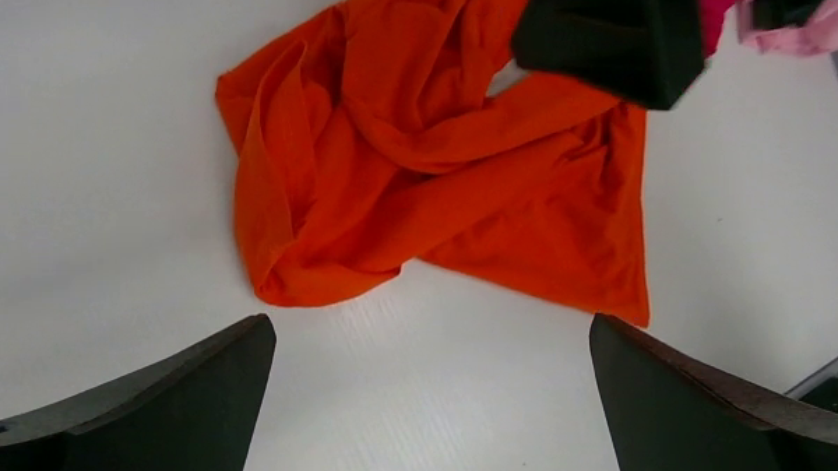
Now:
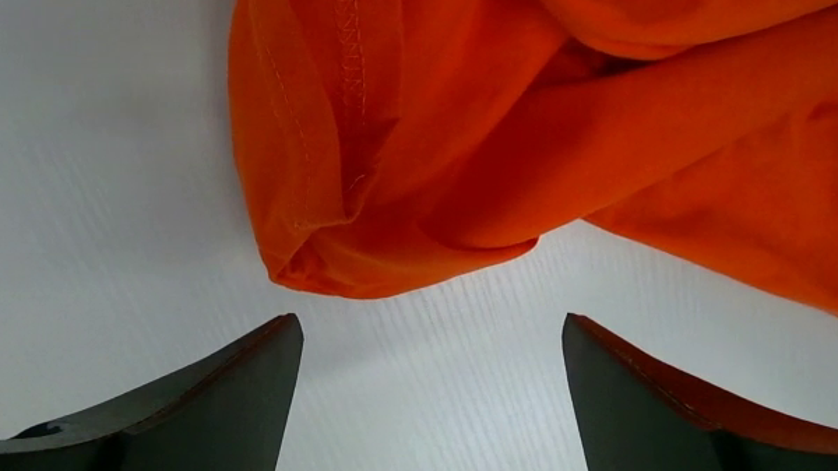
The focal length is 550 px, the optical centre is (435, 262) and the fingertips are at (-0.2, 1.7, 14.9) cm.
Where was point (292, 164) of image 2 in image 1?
[268, 222]
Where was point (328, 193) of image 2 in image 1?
[285, 230]
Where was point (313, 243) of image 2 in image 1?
[279, 270]
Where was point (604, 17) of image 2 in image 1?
[404, 152]
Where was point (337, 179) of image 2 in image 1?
[289, 225]
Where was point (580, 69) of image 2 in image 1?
[406, 182]
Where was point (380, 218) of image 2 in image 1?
[313, 256]
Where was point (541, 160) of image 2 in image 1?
[393, 224]
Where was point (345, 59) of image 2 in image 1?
[291, 176]
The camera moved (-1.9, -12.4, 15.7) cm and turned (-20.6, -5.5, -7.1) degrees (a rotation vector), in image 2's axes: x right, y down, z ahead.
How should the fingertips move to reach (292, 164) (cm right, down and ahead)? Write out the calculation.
Match in image 1: (268, 222)
Lens distortion: small
Corrected for the turn = (268, 222) rotated by (20.6, 5.5, 7.1) degrees = (330, -7)
Shift in y = -7 - 164 = -171 px
Pixels from centre = -7 - 262 = -269 px
Depth = (focal length * move down - pixels from centre * move ahead) / shift = (550 * (-12.4) - (-269) * 15.7) / (-171) = (-6820 - (-4223.3)) / (-171) = -2596.7 / (-171) = 15.2 cm
Right of the camera = (x - centre x) * depth / focal length = (292 - 435) * 15.2 / 550 = -4.0 cm
Down from the camera = (y - centre y) * depth / focal length = (164 - 262) * 15.2 / 550 = -2.7 cm
Offset = (right, down, depth) - fingertips = (-4.0, -2.7, 15.2) - (-0.2, 1.7, 14.9) = (-3.8, -4.4, 0.3) cm
If I closed now, would that point be between the fingertips? no
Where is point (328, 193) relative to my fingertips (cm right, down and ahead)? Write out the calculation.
Match in image 1: (285, 230)
Lens distortion: small
Corrected for the turn = (285, 230) rotated by (20.6, 5.5, 7.1) degrees = (348, 4)
Shift in y = 4 - 193 = -189 px
Pixels from centre = 4 - 262 = -258 px
Depth = (focal length * move down - pixels from centre * move ahead) / shift = (550 * (-12.4) - (-258) * 15.7) / (-189) = (-6820 - (-4050.6)) / (-189) = -2769.4 / (-189) = 14.7 cm
Right of the camera = (x - centre x) * depth / focal length = (328 - 435) * 14.7 / 550 = -2.9 cm
Down from the camera = (y - centre y) * depth / focal length = (193 - 262) * 14.7 / 550 = -1.8 cm
Offset = (right, down, depth) - fingertips = (-2.9, -1.8, 14.7) - (-0.2, 1.7, 14.9) = (-2.7, -3.5, -0.2) cm
If I closed now, would that point be between the fingertips? no
